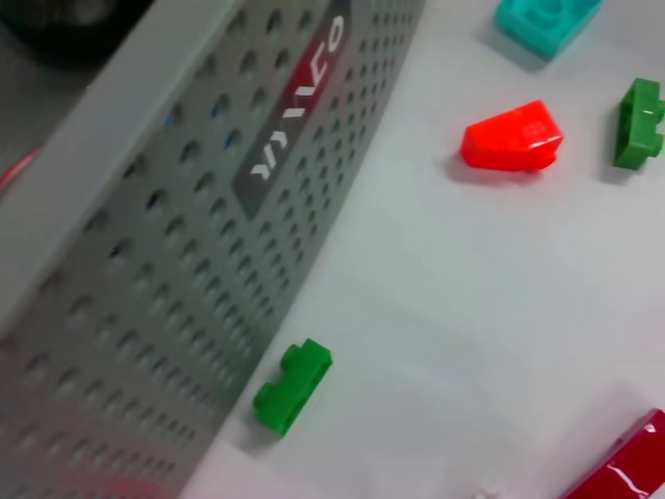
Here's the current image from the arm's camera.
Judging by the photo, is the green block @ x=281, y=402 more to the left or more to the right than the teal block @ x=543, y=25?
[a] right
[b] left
b
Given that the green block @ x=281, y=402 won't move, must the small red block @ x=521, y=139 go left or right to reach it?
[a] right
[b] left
b
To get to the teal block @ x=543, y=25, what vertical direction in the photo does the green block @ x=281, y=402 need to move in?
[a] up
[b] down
a
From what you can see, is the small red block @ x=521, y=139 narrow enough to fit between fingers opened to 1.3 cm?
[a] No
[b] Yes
a
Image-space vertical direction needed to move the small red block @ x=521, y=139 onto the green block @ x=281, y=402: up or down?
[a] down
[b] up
a
